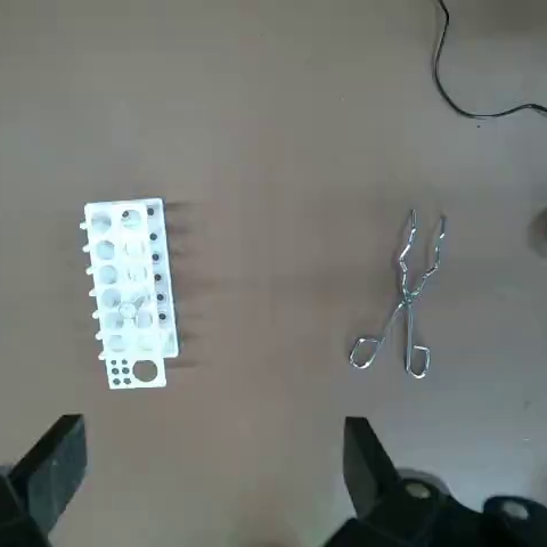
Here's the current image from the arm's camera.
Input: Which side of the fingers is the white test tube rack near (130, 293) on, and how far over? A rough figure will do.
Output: 13 cm left, more or less.
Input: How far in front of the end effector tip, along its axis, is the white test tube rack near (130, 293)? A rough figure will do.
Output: That'd be 36 cm.
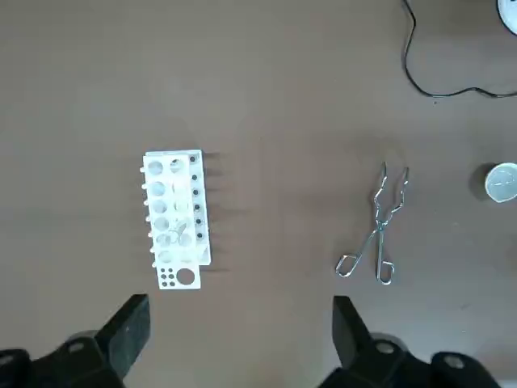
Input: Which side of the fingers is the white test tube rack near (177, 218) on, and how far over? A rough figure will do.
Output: 13 cm left, more or less.
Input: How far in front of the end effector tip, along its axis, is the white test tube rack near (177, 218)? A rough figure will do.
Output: That'd be 34 cm.
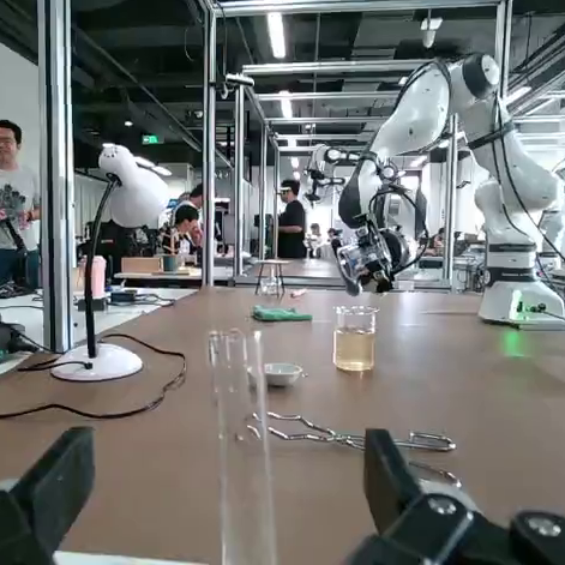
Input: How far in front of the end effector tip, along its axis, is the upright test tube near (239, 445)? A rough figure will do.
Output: That'd be 25 cm.
